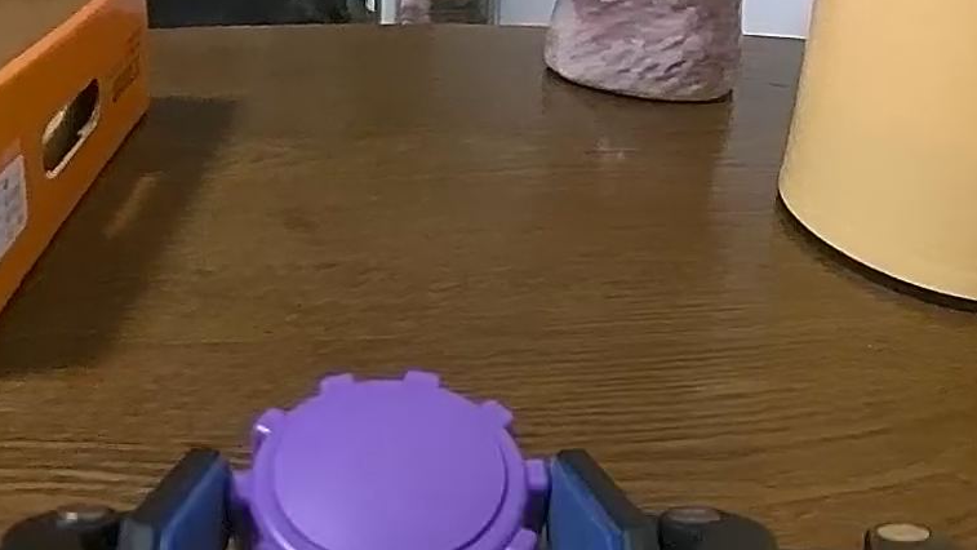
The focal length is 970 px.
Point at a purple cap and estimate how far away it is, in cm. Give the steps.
Pixel: (387, 505)
Opposite edges: (238, 526), (538, 511)
Size in pixels = √((538 - 238)² + (526 - 511)²) = 300 px
Real size ≈ 4.4 cm
Distance = focal length · real size / size in pixels = 970 · 4.4 / 300 = 14.2 cm
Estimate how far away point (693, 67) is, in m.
0.47
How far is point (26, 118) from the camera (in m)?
0.29
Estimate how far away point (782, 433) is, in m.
0.25
